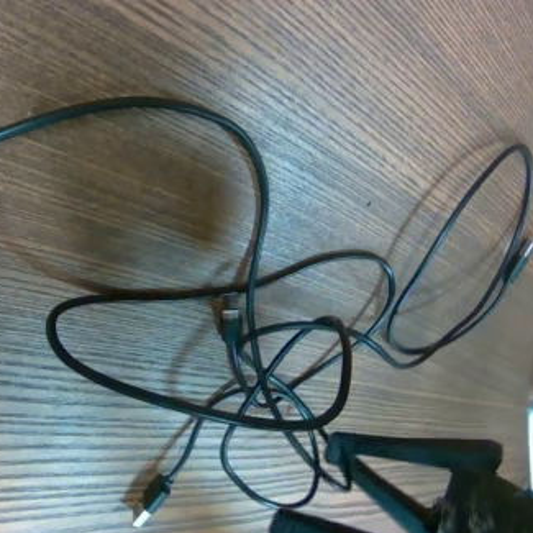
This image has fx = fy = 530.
The approach depth from the fingertips to the knot seen at <281, 369> is about 7.2 inches.
For alignment with the knot seen at <281, 369>, the direction of travel is right.
